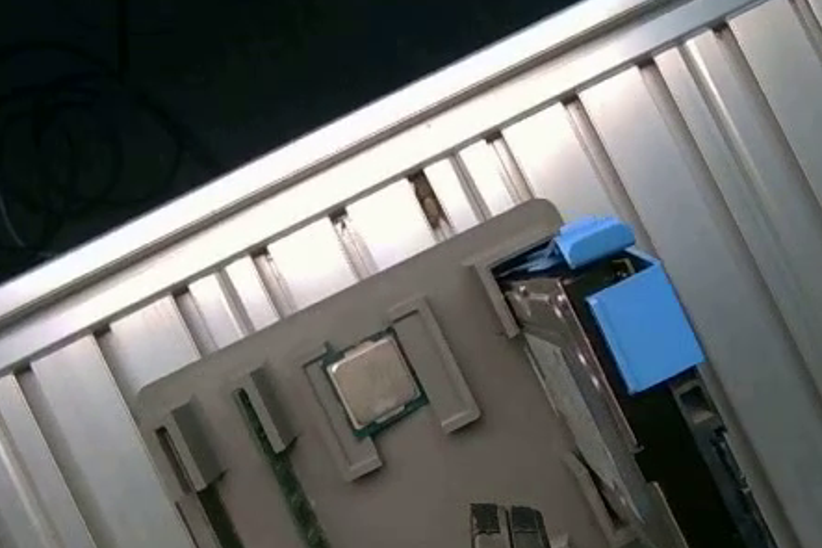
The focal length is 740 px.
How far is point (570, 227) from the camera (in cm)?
18.5
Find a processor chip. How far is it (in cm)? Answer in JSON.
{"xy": [372, 378], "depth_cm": 31.9}
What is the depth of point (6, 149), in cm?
117.3
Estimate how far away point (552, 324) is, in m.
0.22
